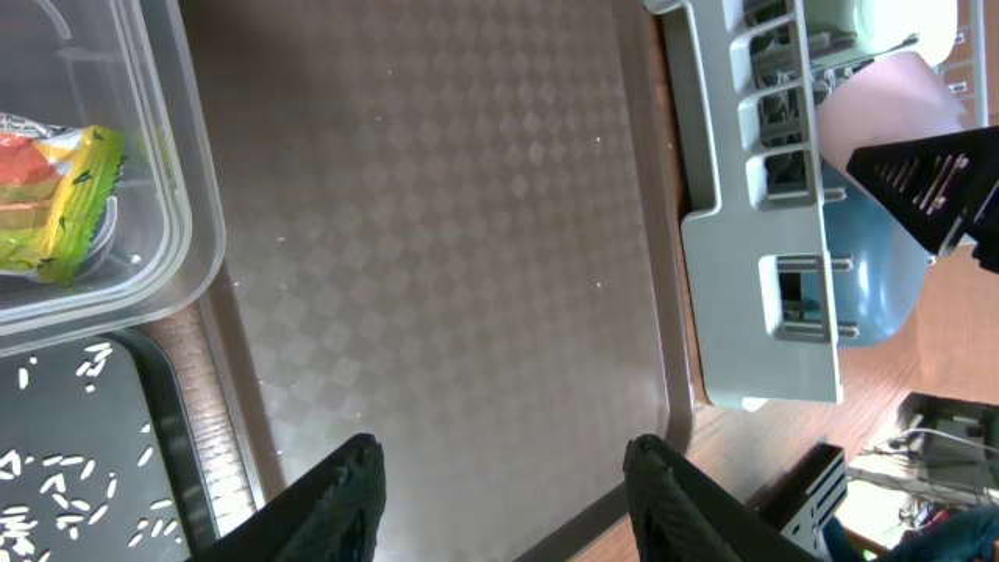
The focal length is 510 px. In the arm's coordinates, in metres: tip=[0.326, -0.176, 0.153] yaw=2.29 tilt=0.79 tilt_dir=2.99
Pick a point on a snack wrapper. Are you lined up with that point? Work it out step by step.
Snack wrapper: at (60, 161)
Going straight down, the gripper lands at: (277, 362)
Gap right in the image: about -0.073 m
Gap up in the image: about 0.073 m
Image right, in the arm's axes = (cos(yaw), sin(yaw)) = (cos(2.29), sin(2.29)) = (-0.659, 0.752)
Image up, in the arm's axes = (-sin(yaw), cos(yaw)) = (-0.752, -0.659)
Move = gap right * image right + gap up * image up = -0.073 * (-0.659, 0.752) + 0.073 * (-0.752, -0.659) = (-0.007, -0.103) m
New position = tip + move = (0.326, -0.176) + (-0.007, -0.103) = (0.319, -0.279) m
Length of the move = sqrt((-0.007)^2 + (-0.103)^2) = 0.103 m
Lined up (within 0.02 m)? 0.103 >= 0.02, so no
